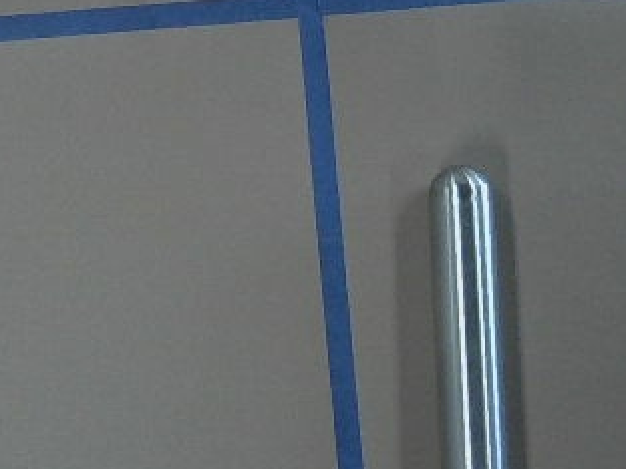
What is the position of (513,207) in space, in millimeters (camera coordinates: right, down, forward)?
(80, -11, 373)

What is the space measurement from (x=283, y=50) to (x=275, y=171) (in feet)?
0.158

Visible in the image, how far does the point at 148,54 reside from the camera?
35.8 centimetres

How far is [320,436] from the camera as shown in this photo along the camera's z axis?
14.60 inches

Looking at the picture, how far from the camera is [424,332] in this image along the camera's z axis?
0.372m

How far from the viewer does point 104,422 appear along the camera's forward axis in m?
0.364

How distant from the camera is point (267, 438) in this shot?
36.9 cm

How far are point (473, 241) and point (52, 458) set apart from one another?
0.603ft

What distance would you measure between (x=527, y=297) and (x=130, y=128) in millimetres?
171

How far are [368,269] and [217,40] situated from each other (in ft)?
0.356

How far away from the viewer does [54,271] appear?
359 mm

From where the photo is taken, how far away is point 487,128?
371 mm

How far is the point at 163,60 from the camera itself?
35.9 cm

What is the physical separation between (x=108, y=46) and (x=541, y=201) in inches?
7.19

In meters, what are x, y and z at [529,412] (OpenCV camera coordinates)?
(0.086, 0.070, 0.378)

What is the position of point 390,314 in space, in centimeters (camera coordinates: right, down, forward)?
(3.0, 3.2, 37.1)

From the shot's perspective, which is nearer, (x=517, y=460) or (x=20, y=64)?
(x=20, y=64)

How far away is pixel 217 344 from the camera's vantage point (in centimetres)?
36.6

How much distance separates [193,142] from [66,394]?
11.0 cm
